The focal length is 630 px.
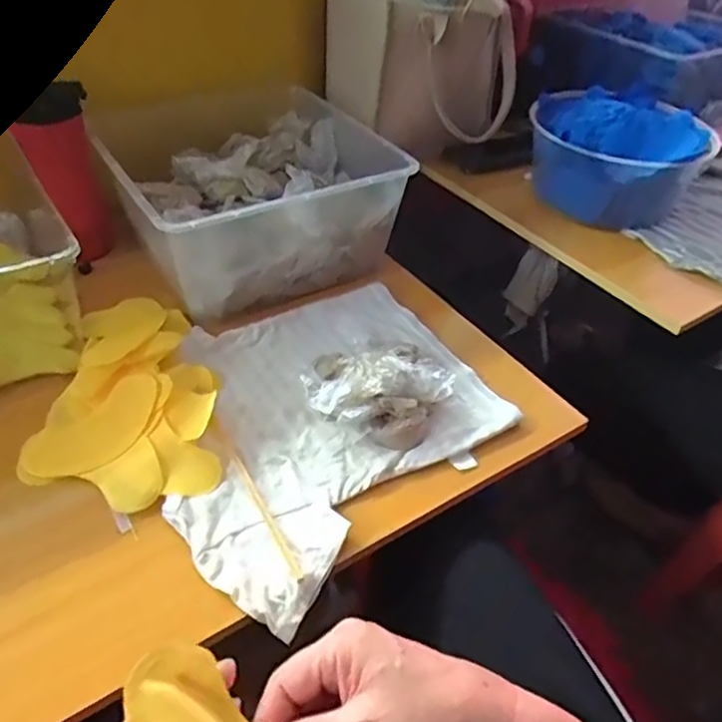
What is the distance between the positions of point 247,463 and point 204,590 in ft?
0.387

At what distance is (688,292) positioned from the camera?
710 millimetres

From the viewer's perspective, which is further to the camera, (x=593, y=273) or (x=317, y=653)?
(x=593, y=273)

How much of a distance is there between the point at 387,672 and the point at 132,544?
26.6 cm

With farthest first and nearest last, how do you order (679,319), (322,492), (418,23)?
(418,23), (679,319), (322,492)

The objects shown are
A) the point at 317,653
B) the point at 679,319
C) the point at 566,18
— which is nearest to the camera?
the point at 317,653

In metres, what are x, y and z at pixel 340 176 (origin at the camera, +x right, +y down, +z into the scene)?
(-0.027, -0.241, 0.817)

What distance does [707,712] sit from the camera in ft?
2.357

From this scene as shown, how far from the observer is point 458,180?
0.869m

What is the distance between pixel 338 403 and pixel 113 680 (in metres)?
0.266

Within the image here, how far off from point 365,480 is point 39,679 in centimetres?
27.3

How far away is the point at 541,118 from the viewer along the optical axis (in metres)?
0.803

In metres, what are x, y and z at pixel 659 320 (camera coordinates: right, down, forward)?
(0.321, -0.043, 0.675)

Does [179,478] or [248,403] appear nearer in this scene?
[179,478]

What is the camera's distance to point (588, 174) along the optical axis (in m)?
0.752

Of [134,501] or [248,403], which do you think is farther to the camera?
[248,403]

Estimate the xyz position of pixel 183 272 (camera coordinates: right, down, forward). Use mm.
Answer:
(-182, -91, 645)

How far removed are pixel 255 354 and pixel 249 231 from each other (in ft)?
0.475

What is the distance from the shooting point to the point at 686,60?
0.927 metres

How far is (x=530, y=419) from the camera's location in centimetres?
60.3

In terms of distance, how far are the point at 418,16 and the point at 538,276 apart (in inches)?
15.93

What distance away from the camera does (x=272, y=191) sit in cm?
74.6

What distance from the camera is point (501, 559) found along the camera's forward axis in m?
0.539
